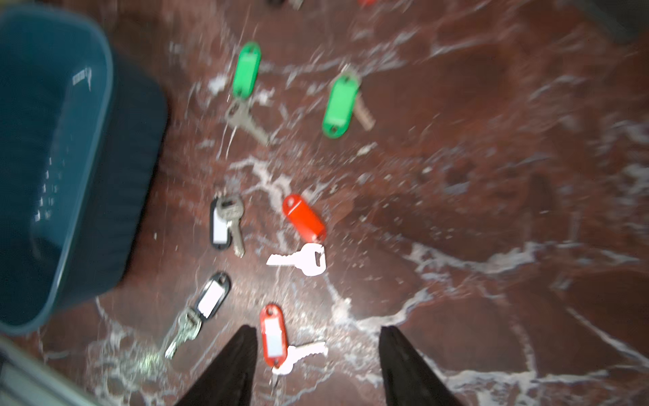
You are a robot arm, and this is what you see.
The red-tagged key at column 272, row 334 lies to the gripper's left.
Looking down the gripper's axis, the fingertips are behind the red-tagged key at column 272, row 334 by 3 inches.
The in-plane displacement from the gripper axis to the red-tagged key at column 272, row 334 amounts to 2 inches left and 4 inches down.
